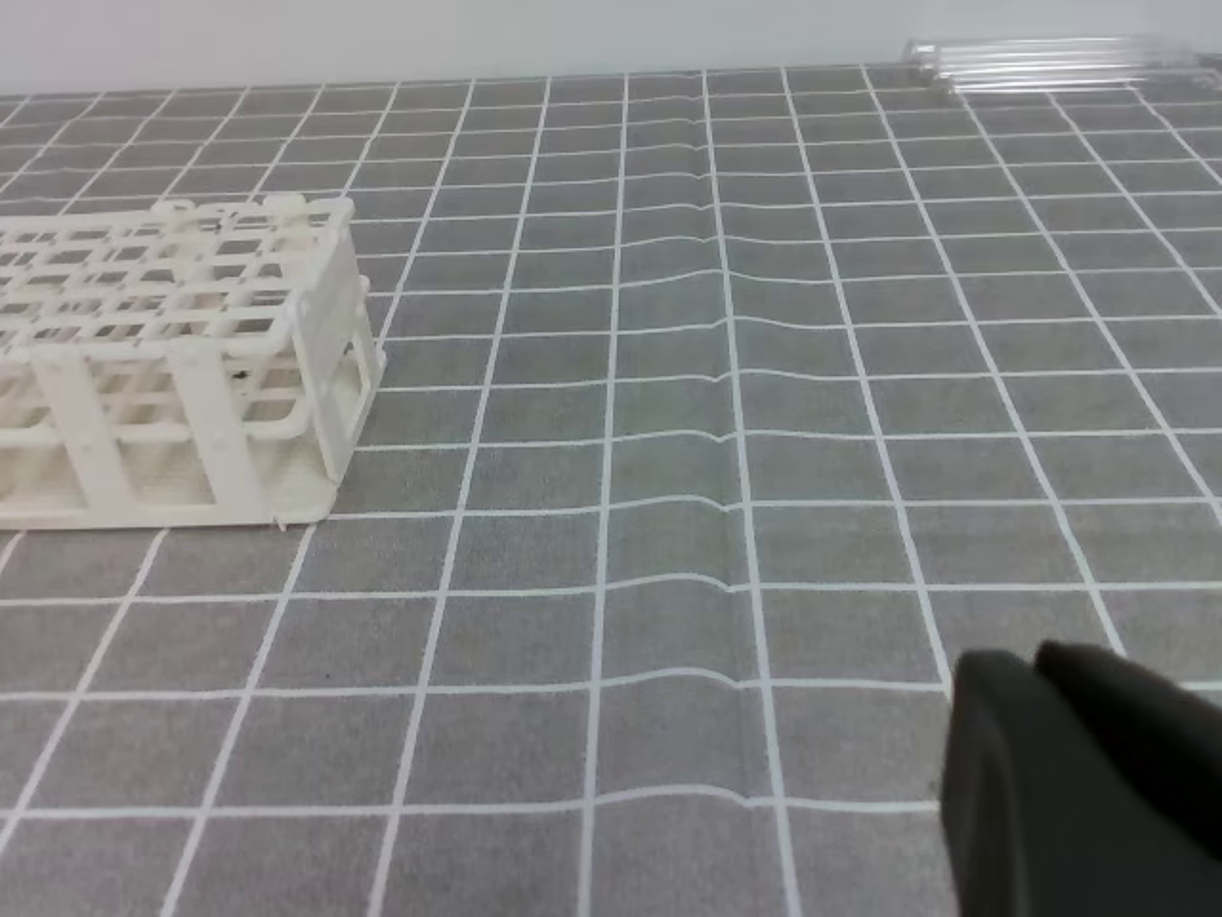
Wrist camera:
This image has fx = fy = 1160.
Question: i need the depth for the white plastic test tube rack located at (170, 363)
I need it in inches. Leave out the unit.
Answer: 13.3

